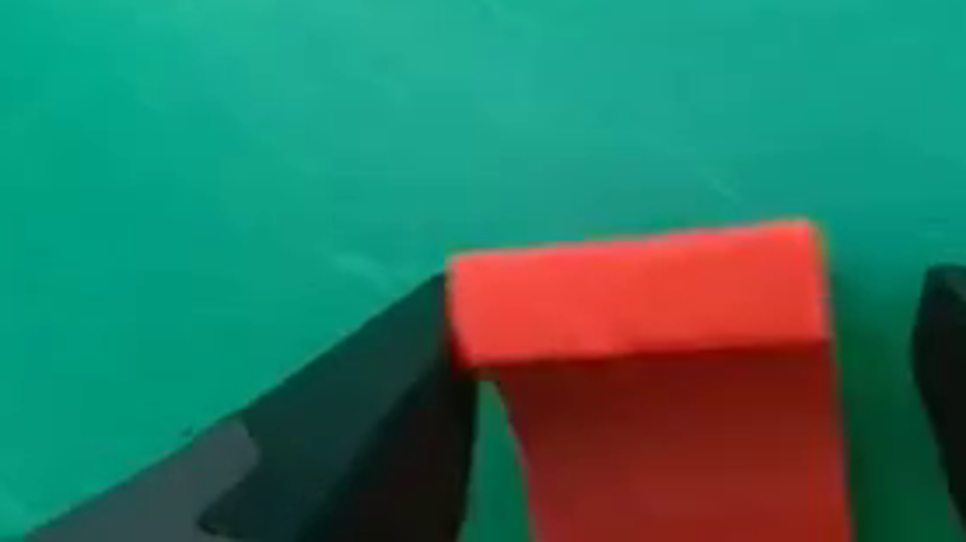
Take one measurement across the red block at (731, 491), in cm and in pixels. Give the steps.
Actual span ≈ 2.7 cm
Endpoints: (530, 512), (843, 480)
Span in pixels = √((843 - 530)² + (512 - 480)²) = 315 px
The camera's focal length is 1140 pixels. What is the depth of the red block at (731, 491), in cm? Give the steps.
Distance = focal length · actual span / span in pixels = 1140 · 2.7 / 315 = 9.8 cm
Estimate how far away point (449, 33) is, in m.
0.114
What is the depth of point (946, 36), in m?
0.104
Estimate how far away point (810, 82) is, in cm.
10.6
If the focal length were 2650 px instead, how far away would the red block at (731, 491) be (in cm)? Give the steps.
Distance = focal length · actual span / span in pixels = 2650 · 2.7 / 315 = 22.7 cm
